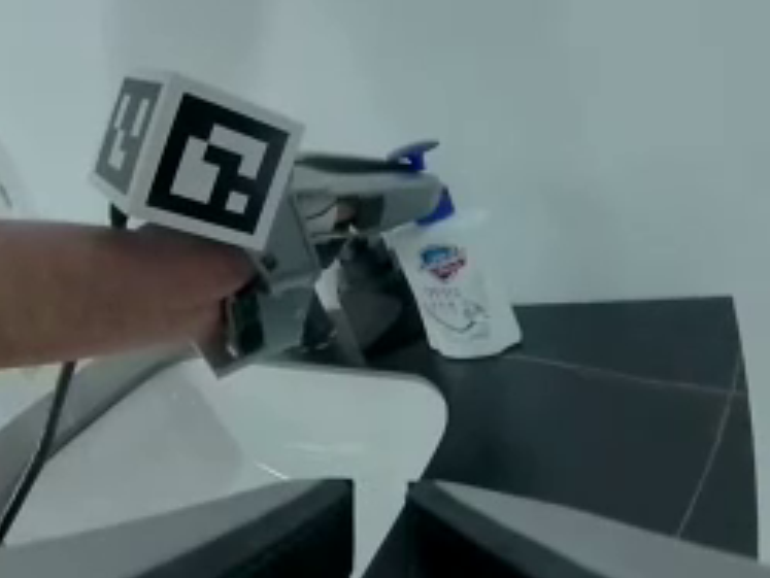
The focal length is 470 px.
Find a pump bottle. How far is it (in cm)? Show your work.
Position in the image: (453, 289)
Endpoints: (416, 295), (488, 266)
Span in the image = √((488 - 416)² + (295 - 266)²) = 78 px
Physical span ≈ 5.9 cm
Depth = focal length · physical span / span in the image = 470 · 5.9 / 78 = 35.6 cm
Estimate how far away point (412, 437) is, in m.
0.378
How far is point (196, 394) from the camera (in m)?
0.560
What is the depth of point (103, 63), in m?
0.562
